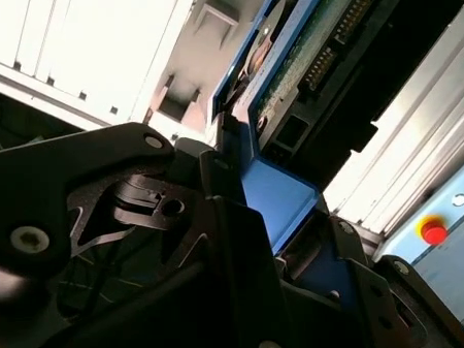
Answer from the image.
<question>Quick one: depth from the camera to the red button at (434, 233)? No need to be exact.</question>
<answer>20 inches</answer>
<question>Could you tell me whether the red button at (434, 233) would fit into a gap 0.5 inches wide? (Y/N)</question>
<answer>N</answer>
